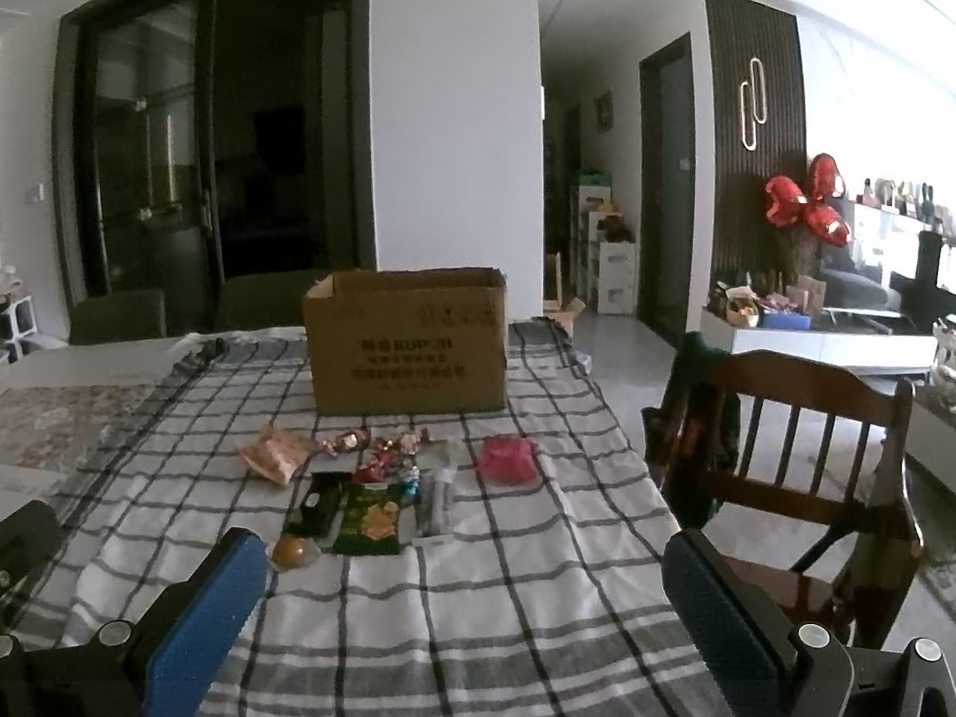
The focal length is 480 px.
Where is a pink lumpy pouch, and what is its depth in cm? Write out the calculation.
Pixel: (508, 459)
Edges: (476, 461), (537, 461)
Size in the image = 537 - 476 = 61 px
Physical size ≈ 5.9 cm
Depth = focal length · physical size / size in the image = 480 · 5.9 / 61 = 46.4 cm
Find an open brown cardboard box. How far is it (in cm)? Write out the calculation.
Pixel: (407, 349)
Edges: (307, 344), (506, 339)
Size in the image = √((506 - 307)² + (344 - 339)²) = 199 px
Physical size ≈ 23.1 cm
Depth = focal length · physical size / size in the image = 480 · 23.1 / 199 = 55.7 cm
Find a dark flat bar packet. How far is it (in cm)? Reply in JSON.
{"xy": [318, 510], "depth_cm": 39.6}
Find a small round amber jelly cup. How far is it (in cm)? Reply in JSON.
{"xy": [292, 552], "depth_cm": 34.4}
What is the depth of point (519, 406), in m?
0.597
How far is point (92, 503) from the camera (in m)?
0.393
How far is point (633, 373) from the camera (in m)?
2.628
